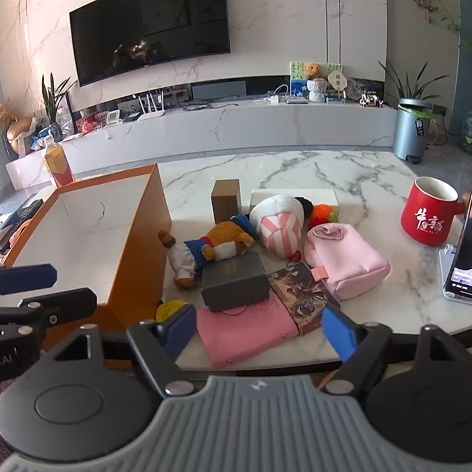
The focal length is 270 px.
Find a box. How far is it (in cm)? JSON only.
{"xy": [233, 282], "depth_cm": 29.1}
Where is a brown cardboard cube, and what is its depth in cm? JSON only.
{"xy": [225, 197], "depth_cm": 43.3}
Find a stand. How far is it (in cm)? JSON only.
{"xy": [445, 254], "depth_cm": 36.9}
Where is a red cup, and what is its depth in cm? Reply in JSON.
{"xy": [429, 212], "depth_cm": 36.1}
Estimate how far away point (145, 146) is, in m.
1.764
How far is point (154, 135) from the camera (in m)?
1.718
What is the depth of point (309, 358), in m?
0.279
